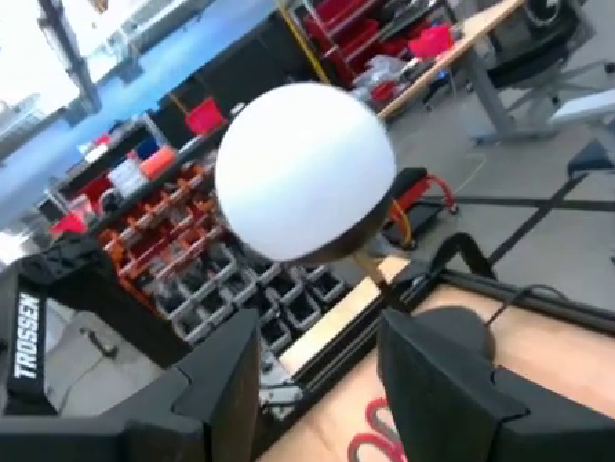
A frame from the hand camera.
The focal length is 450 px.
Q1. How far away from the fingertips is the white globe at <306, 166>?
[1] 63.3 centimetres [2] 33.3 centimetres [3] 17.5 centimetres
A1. 2

